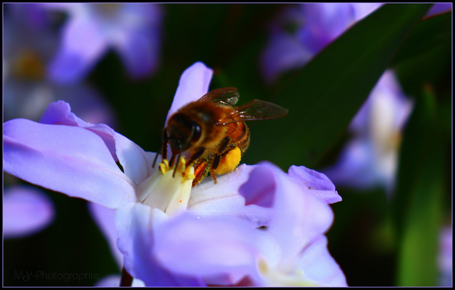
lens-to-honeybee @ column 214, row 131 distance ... 0.051 m
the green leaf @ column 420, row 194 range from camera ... 0.067 m
